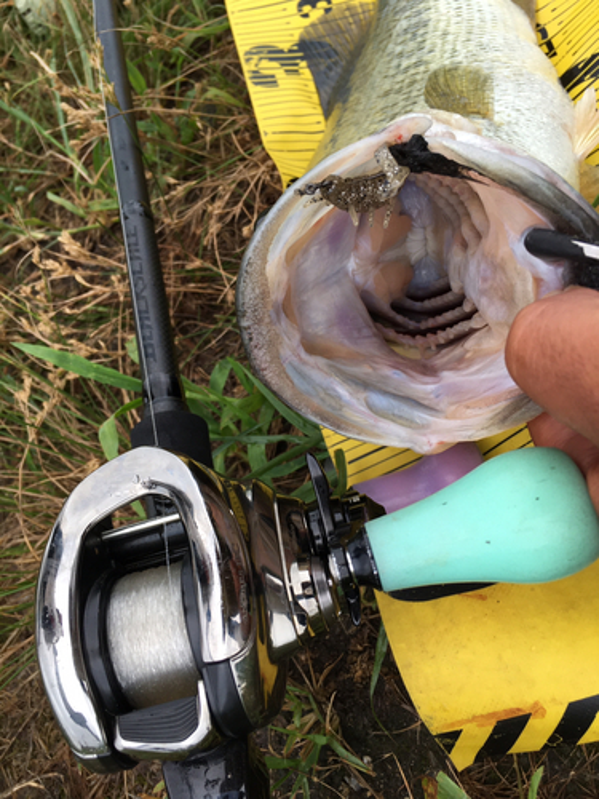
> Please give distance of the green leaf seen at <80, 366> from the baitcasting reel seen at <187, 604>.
13.1cm
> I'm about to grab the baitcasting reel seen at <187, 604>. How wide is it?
8.4cm
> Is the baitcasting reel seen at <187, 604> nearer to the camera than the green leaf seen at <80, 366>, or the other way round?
the baitcasting reel
